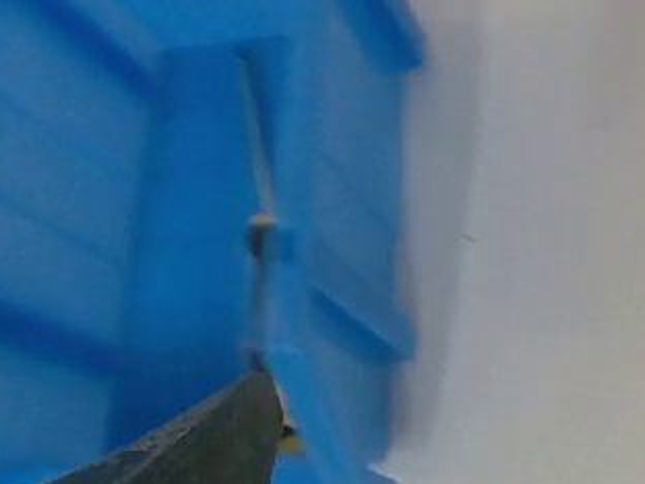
Between the spot at pixel (579,193) and the spot at pixel (131,228), the one lying at greater depth is the spot at pixel (131,228).
Along the camera's viewing axis, the spot at pixel (443,199) is 387 millimeters out.
From where the picture was taken, the spot at pixel (79,315) is about 399 millimeters away.
Along the camera's viewing axis, the spot at pixel (393,121) is 390 millimeters out.
The z-distance from the camera to the spot at pixel (29,104) is 392 millimeters.
